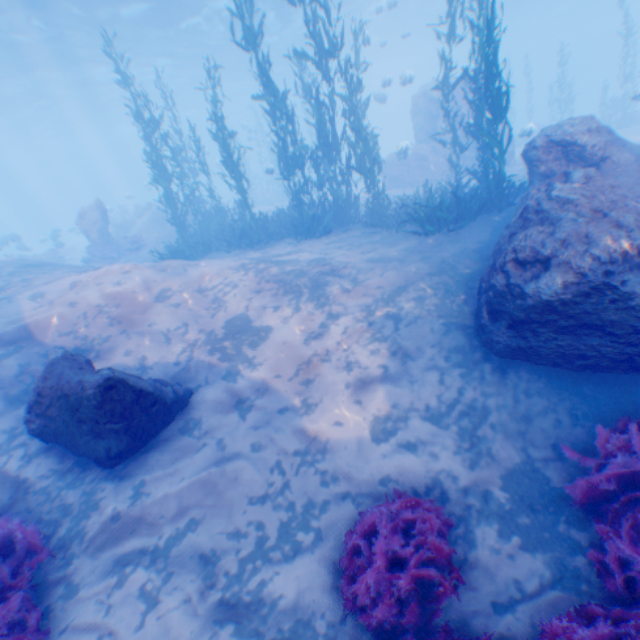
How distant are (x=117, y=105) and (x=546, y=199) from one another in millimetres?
53223

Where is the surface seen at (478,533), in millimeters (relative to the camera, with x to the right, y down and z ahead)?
(1894, 2552, 4755)

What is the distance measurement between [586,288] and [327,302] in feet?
14.6

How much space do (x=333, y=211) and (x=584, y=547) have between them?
11.8m

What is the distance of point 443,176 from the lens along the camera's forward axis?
20743 millimetres

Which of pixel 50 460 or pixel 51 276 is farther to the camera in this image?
pixel 51 276

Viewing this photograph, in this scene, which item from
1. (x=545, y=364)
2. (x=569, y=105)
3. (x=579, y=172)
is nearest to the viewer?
(x=545, y=364)

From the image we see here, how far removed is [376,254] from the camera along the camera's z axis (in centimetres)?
998

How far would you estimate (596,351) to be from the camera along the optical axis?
18.9ft

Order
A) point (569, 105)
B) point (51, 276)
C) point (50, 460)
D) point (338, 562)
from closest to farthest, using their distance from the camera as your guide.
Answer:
point (338, 562)
point (50, 460)
point (51, 276)
point (569, 105)

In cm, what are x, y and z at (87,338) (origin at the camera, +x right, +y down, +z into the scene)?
(-453, 39, 844)

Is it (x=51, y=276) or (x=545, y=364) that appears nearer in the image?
(x=545, y=364)

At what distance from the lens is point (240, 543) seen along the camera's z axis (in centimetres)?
498

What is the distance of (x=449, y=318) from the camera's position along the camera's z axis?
7.40 meters

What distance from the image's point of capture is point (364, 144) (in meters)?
11.9

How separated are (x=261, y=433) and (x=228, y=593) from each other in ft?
7.04

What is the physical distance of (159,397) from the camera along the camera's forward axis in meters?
6.23

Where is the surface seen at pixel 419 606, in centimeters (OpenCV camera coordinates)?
(104, 300, 415)

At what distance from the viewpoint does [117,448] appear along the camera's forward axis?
6201mm

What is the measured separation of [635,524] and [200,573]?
15.8 feet

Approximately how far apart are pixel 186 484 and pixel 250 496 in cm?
96

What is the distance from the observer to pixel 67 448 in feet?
21.3

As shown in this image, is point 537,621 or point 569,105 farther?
point 569,105
